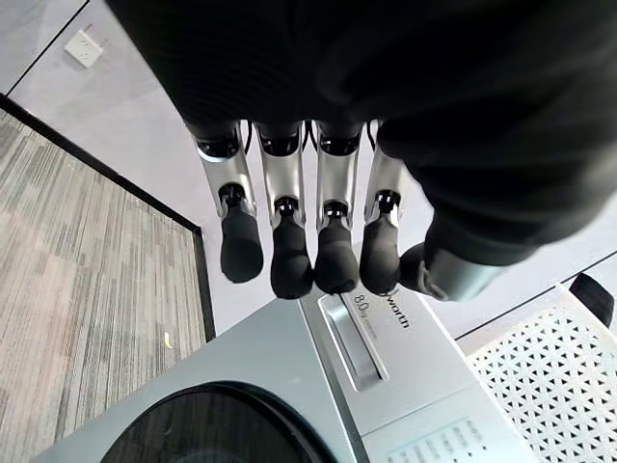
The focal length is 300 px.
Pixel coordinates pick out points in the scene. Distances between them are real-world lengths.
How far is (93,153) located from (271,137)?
143.4 centimetres

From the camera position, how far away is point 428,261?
0.099 meters

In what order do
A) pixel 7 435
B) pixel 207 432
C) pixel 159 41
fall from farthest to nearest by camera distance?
pixel 7 435
pixel 207 432
pixel 159 41

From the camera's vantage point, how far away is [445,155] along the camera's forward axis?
0.201 ft

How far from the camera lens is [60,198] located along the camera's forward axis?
100.6cm

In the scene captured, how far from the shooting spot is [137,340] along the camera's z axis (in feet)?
3.123

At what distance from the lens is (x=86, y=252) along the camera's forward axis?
97.4 cm

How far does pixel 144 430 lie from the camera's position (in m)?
0.410

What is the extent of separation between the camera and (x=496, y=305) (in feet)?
2.639

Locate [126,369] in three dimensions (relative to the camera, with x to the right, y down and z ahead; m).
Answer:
(-0.536, 0.347, 0.874)

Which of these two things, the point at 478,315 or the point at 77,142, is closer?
the point at 478,315

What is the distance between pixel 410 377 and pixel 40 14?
1.374m

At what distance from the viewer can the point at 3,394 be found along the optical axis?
60.9 cm

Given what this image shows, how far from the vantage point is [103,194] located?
1188 millimetres

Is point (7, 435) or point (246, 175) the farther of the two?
point (7, 435)

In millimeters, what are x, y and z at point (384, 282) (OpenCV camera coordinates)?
(29, 13, 120)

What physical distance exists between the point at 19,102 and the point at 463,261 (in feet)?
4.878

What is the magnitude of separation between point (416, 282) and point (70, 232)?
1.174 meters

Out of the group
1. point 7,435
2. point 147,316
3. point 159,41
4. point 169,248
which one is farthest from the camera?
point 169,248

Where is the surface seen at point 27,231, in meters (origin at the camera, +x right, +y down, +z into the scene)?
(-0.803, -0.052, 0.847)

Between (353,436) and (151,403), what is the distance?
1.026 ft

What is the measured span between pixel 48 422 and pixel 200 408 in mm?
535
